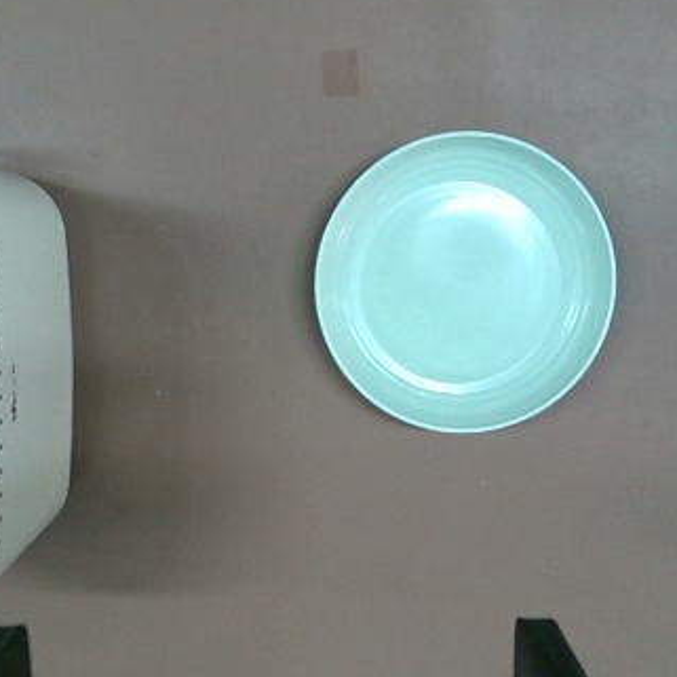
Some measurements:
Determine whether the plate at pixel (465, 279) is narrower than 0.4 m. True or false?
true
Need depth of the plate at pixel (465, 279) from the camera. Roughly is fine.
around 0.56 m
